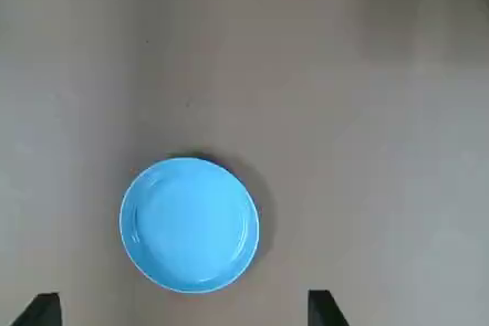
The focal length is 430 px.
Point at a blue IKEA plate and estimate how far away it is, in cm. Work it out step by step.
Location: (189, 220)
Edge pixels: (120, 225), (258, 225)
Size in pixels = 258 - 120 = 138 px
Actual size ≈ 19.7 cm
Distance = focal length * actual size / size in pixels = 430 * 19.7 / 138 = 61.4 cm
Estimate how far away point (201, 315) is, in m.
0.640
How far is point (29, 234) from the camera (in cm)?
66.5
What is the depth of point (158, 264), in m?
0.629
